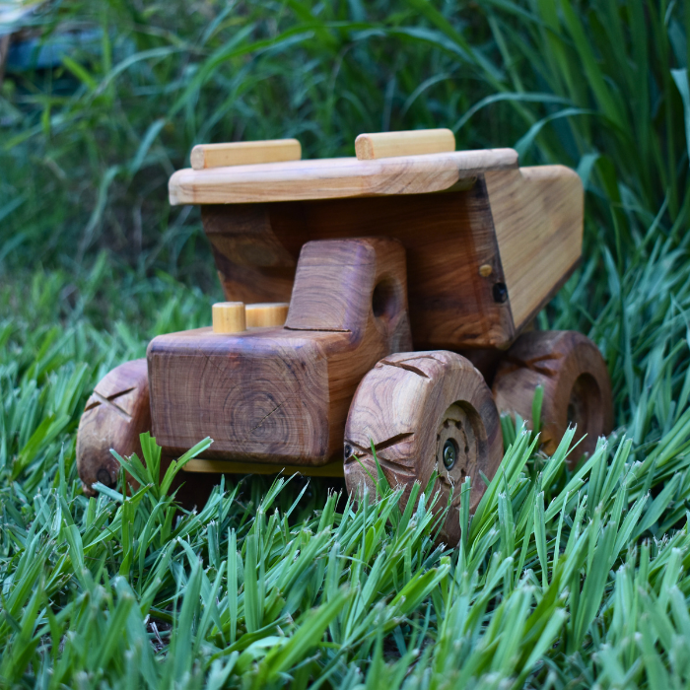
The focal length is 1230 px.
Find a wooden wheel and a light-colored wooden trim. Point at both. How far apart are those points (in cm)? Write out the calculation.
Wooden wheel: at (424, 429), depth ≈ 59.8 cm
Light-colored wooden trim: at (337, 178), depth ≈ 62.7 cm
Gap across the image ≈ 13.2 cm
Depth gap = 62.7 - 59.8 = 2.9 cm
Total distance = √(gap across the image² + depth gap²) = √(13.2² + 2.9²) = 13.5 cm
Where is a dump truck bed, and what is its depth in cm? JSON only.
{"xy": [412, 202], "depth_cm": 66.0}
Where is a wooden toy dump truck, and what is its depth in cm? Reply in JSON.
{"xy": [365, 319], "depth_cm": 63.2}
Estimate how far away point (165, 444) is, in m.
0.633
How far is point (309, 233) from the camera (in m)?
0.684
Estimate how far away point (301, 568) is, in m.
0.548
